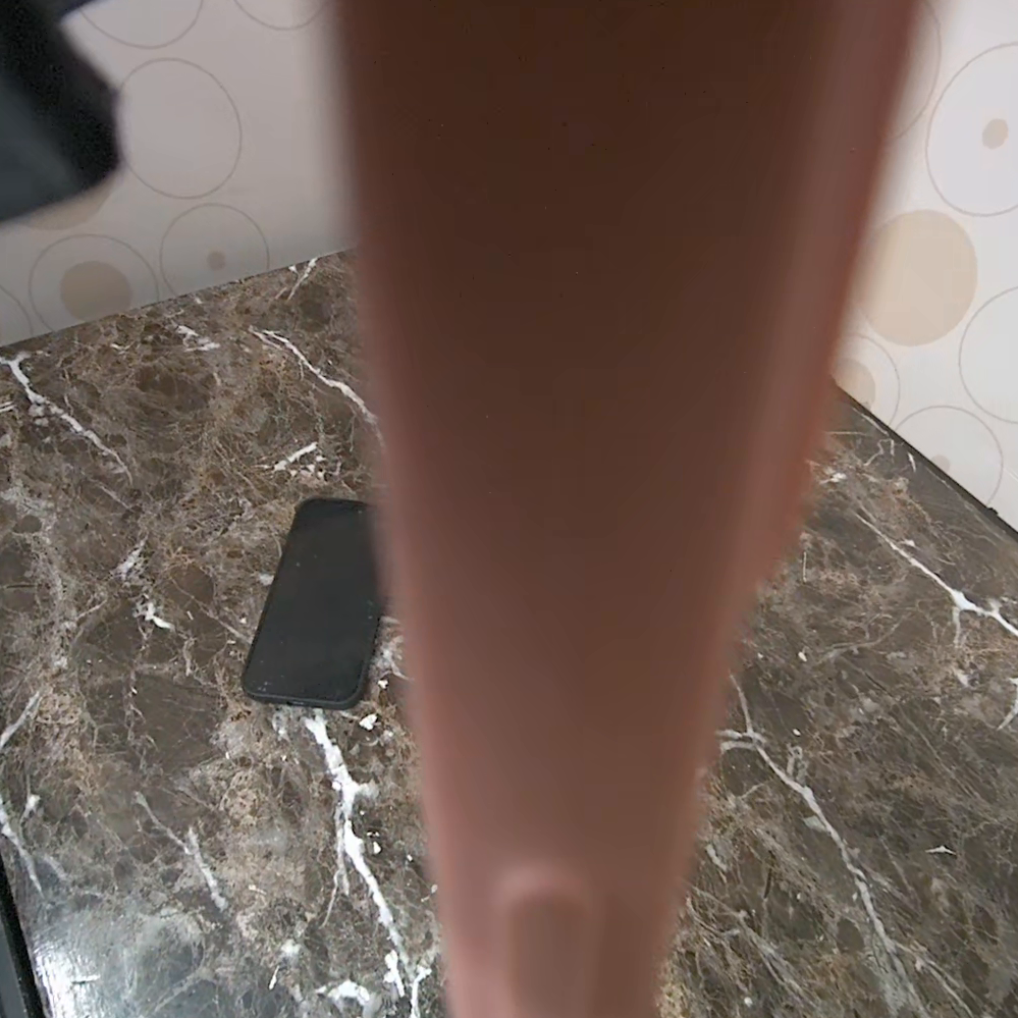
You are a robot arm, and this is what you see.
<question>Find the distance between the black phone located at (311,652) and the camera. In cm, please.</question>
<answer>43.3cm</answer>
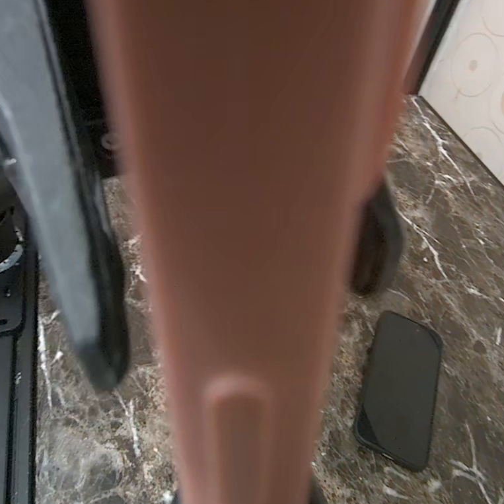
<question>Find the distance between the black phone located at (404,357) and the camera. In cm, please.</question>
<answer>49.3cm</answer>
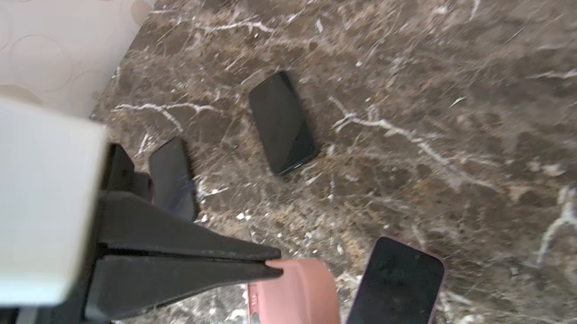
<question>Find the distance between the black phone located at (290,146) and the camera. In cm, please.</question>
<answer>40.1cm</answer>
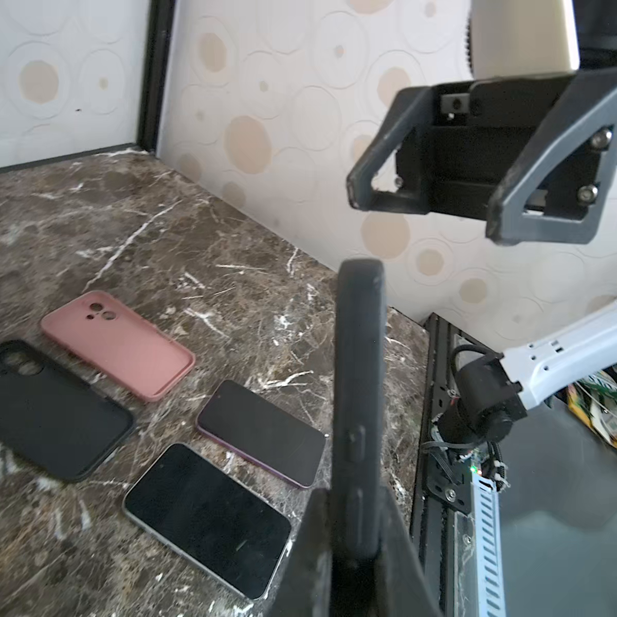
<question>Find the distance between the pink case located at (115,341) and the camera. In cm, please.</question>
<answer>39.7cm</answer>
